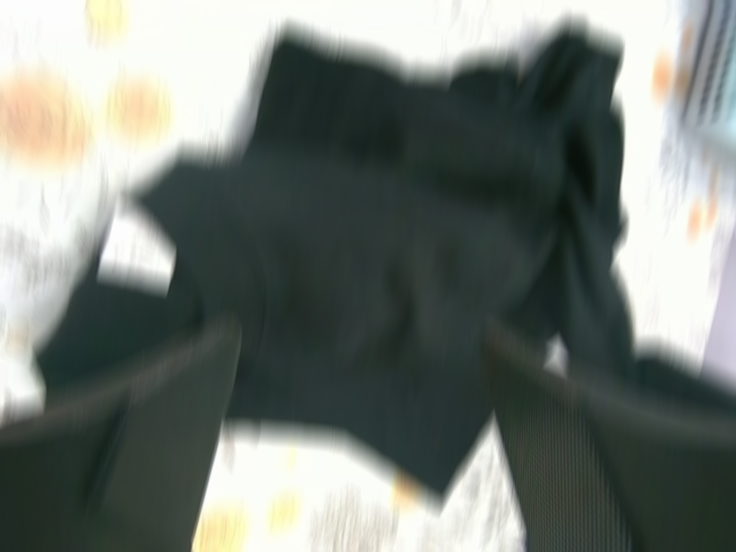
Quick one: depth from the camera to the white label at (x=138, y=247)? about 18.0 cm
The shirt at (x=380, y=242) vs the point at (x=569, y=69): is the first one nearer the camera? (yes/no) yes
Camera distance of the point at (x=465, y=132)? about 23.3 cm
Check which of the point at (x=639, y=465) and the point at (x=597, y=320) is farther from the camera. the point at (x=597, y=320)
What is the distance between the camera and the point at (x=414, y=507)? about 35.4 cm
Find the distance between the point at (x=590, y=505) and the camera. about 7.6 cm
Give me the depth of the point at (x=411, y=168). about 23.3 cm
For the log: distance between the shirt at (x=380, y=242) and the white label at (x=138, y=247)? about 10.6 cm
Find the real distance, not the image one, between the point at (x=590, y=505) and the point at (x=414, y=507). about 31.2 cm
